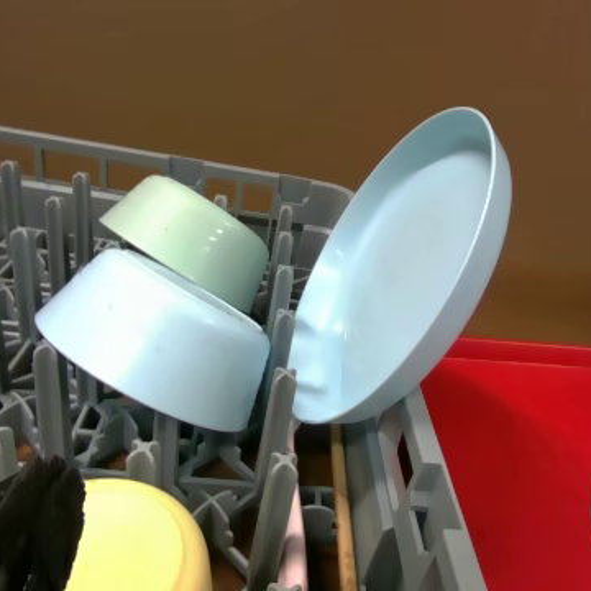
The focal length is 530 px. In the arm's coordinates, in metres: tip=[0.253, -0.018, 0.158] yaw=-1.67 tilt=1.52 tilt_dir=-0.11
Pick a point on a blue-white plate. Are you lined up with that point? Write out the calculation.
Blue-white plate: pixel (406, 265)
Going straight down, the gripper lands: below the picture
Offset right in the picture ≈ 0.050 m
Offset up in the picture ≈ 0.209 m
Picture right, in the arm's axes = (cos(yaw), sin(yaw)) = (cos(-1.67), sin(-1.67)) = (-0.099, -0.995)
Picture up, in the arm's axes = (-sin(yaw), cos(yaw)) = (0.995, -0.099)
Move = offset right × picture right + offset up × picture up = 0.050 × (-0.099, -0.995) + 0.209 × (0.995, -0.099) = (0.203, -0.070) m
New position = tip + move = (0.253, -0.018) + (0.203, -0.070) = (0.456, -0.088) m
Length of the move = √(0.203² + (-0.070)²) = 0.215 m
Lined up (within 0.02 m)? 0.215 ≥ 0.02, so no
